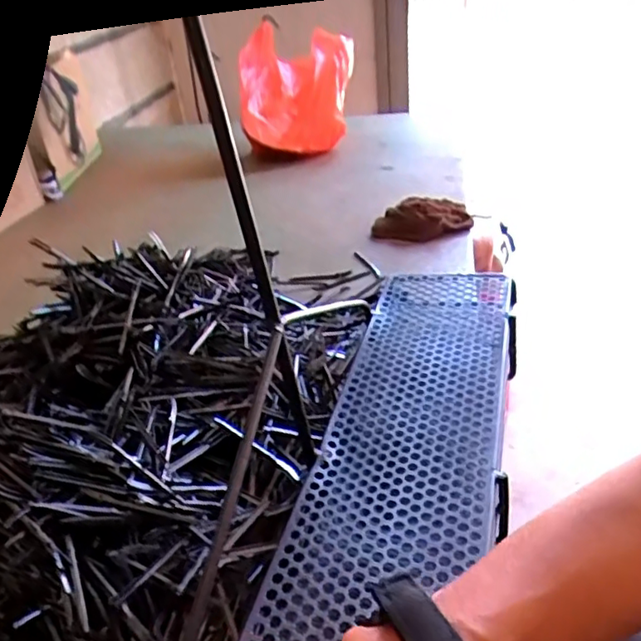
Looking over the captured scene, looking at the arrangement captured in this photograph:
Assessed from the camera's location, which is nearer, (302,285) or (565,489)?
(302,285)

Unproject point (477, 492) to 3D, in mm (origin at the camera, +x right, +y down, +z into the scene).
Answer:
(114, 126, 444)

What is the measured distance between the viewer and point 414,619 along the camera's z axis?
27.1 centimetres

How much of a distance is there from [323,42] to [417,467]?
100.8 centimetres

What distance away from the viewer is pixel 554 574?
282 mm

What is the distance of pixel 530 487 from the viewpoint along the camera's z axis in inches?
50.08

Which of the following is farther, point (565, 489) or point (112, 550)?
point (565, 489)

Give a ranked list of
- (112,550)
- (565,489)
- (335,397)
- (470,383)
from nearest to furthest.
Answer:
1. (112,550)
2. (470,383)
3. (335,397)
4. (565,489)

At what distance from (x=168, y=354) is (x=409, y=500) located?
0.844 ft

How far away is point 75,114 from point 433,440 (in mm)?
1092

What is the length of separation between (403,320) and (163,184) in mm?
781

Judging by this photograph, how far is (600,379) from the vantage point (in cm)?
105.6

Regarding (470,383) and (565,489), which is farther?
(565,489)

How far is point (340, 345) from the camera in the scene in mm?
726

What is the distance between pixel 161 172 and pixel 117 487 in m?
0.96

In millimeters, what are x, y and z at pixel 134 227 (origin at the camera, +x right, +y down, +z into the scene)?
(-367, -185, 1203)

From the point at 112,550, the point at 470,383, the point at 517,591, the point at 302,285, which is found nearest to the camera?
the point at 517,591

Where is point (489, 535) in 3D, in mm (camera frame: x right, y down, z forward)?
(114, 146, 411)

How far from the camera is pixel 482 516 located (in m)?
0.43

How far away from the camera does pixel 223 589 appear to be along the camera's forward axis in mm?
459

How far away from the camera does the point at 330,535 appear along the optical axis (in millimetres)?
426

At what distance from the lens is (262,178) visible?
1073mm

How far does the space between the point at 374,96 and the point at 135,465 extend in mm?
1471
